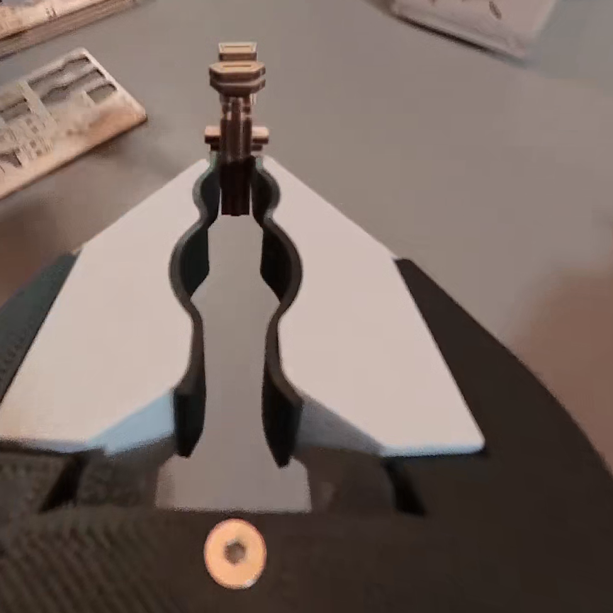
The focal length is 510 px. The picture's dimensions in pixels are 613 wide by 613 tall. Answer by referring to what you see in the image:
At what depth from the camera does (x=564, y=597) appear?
61 millimetres

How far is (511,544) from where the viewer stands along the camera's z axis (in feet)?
0.211

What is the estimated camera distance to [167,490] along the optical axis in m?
0.188

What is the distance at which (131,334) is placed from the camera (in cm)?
7.8

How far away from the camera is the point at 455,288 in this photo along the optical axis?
0.732 ft

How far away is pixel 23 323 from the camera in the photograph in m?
0.077

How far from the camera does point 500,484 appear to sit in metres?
0.069

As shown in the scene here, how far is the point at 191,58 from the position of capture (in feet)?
0.969

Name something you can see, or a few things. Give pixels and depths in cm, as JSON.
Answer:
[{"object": "small wooden model", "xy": [233, 116], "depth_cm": 13.7}, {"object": "grey table", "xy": [452, 122], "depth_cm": 26.6}]
